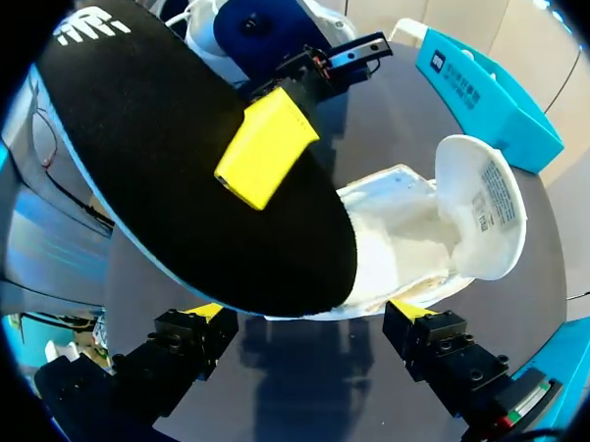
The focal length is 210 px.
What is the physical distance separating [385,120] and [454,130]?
0.16 m

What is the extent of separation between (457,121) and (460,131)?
1.37 inches

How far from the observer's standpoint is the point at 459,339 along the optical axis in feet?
0.19

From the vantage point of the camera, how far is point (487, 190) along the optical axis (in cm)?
7.5

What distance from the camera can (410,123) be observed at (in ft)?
0.94

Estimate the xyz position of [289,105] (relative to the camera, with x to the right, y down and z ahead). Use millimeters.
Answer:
(-3, -42, 66)

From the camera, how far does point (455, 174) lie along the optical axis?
0.306ft

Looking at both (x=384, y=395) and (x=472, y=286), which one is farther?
(x=472, y=286)

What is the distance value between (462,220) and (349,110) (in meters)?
0.27

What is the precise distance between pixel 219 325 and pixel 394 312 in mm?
90

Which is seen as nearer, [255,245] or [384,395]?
[255,245]

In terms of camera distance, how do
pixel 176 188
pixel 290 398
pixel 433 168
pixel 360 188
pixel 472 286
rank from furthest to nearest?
pixel 433 168, pixel 472 286, pixel 290 398, pixel 360 188, pixel 176 188

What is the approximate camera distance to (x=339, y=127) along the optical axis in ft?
0.94

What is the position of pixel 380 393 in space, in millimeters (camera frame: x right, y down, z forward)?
(88, 187, 150)

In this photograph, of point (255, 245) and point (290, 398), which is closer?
point (255, 245)

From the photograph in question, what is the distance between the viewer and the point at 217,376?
0.17 metres

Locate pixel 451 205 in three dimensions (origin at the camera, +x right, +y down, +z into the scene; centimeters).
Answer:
(10.8, -1.2, 11.4)

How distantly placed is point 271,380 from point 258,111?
22.8cm

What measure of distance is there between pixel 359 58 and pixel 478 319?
309mm

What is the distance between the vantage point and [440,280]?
0.10 m

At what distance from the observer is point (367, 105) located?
30.7 cm

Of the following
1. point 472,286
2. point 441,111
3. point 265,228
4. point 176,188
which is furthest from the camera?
point 441,111

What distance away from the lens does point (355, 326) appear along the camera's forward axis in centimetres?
18.4
